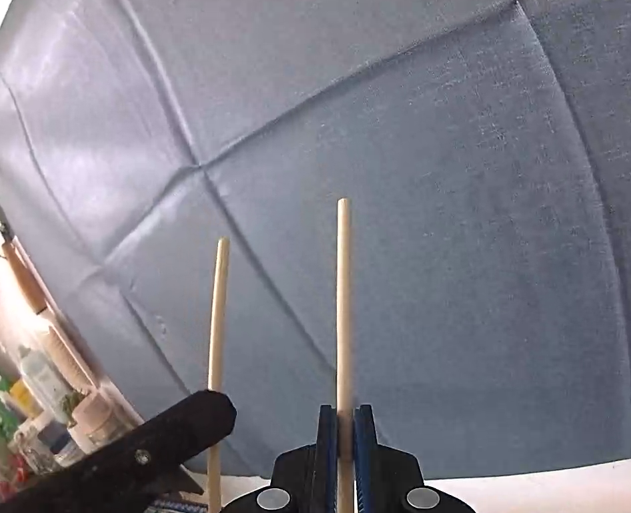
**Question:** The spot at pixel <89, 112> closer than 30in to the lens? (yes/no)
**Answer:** yes

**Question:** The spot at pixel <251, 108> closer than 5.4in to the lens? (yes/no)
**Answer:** no

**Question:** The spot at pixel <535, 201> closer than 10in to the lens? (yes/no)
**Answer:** yes

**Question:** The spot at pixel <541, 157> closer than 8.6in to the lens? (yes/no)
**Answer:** yes

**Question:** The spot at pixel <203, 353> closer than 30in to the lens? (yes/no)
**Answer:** yes

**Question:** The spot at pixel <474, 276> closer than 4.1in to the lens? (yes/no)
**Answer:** no

